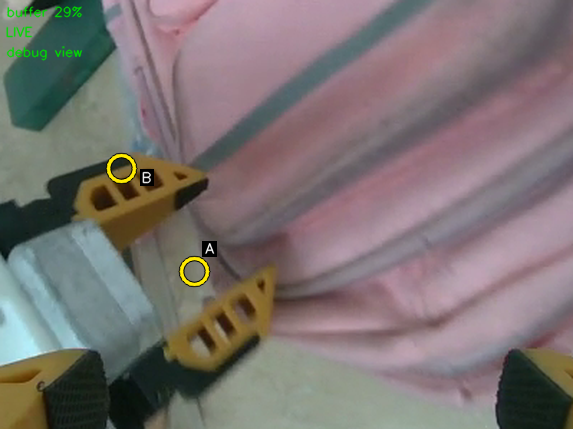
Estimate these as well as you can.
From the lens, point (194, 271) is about 41.2 cm away.
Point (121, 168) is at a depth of 23.2 cm.
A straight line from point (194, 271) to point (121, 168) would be 19.0 cm long.
